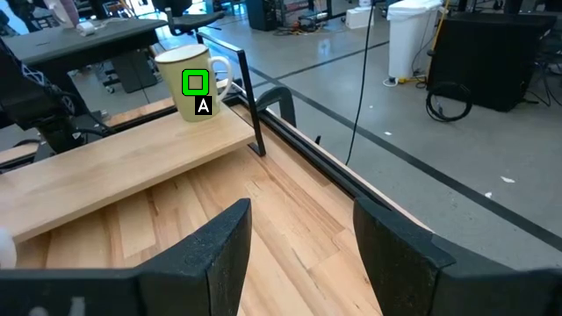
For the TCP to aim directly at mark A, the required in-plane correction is 153 millimeters to the left and 8 millimeters up.
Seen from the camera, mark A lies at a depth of 485 millimeters.
